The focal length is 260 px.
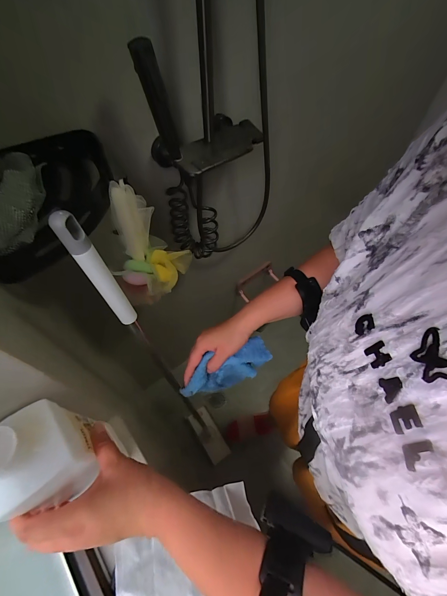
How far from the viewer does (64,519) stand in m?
0.248

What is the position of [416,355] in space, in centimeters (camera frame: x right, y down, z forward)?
(14.2, 4.2, 19.3)

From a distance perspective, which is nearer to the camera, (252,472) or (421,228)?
(421,228)

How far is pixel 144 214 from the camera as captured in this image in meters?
0.446

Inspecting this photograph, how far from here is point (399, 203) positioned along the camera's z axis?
0.767 ft

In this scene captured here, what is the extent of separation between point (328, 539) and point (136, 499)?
0.649ft

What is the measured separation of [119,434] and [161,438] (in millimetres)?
845

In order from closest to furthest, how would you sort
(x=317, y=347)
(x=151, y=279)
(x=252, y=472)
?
(x=317, y=347) → (x=151, y=279) → (x=252, y=472)

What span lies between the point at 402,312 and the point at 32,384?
349 mm

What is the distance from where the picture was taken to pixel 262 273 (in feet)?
4.317

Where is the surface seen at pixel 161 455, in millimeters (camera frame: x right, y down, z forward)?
(-268, 677, 1125)

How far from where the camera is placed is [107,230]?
43.9 centimetres

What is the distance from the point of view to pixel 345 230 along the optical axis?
40.2 cm

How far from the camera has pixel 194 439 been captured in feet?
3.936

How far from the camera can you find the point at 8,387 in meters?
0.244

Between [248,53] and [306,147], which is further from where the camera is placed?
[306,147]

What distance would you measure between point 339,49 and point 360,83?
20.1cm

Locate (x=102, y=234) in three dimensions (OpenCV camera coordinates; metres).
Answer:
(-0.200, -0.106, 0.434)

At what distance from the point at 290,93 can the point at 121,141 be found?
0.420 m

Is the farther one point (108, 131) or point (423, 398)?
point (108, 131)

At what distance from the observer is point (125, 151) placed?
1.822 ft

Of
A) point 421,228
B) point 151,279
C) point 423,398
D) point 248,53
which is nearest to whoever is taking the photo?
point 423,398

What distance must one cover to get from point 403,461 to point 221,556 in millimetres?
185
